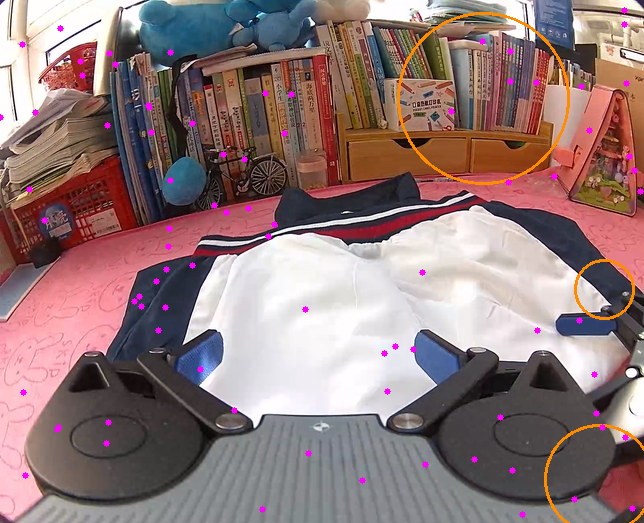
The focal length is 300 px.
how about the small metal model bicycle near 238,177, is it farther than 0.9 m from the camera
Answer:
no
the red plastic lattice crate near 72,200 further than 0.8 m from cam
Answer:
no
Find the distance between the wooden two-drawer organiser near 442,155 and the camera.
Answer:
The distance between the lens and the wooden two-drawer organiser near 442,155 is 0.491 m.
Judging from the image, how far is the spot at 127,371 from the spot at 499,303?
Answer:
The segment joining the spot at 127,371 and the spot at 499,303 has a length of 0.248 m.
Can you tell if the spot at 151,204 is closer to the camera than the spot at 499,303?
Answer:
no
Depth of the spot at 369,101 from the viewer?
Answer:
The distance from the camera to the spot at 369,101 is 0.494 m.
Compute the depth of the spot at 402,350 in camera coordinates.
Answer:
Measured from the camera, the spot at 402,350 is 0.177 m away.
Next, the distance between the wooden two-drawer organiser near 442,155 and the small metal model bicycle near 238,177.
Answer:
In the real scene, the wooden two-drawer organiser near 442,155 and the small metal model bicycle near 238,177 are separated by 0.366 m, point to point.
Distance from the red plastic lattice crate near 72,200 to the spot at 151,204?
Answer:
The straight-line distance between the spot at 151,204 and the red plastic lattice crate near 72,200 is 0.164 m.
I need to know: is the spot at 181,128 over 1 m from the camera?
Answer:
no
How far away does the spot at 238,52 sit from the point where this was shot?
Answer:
The picture puts the spot at 238,52 at a depth of 0.391 m.
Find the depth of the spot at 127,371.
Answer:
The camera is separated from the spot at 127,371 by 0.075 m.
